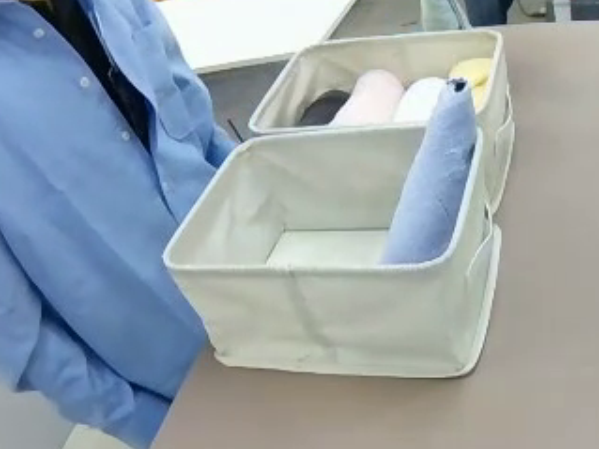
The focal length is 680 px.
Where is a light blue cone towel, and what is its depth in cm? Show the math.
Location: (432, 175)
Endpoints: (412, 168), (466, 184)
Size in the image = sqrt((466 - 412)**2 + (184 - 168)**2) = 56 px
True size ~ 5.4 cm
Distance from the camera = focal length * true size / size in the image = 680 * 5.4 / 56 = 65.6 cm
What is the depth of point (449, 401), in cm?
61.0
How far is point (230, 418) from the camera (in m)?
0.649
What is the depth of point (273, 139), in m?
0.738
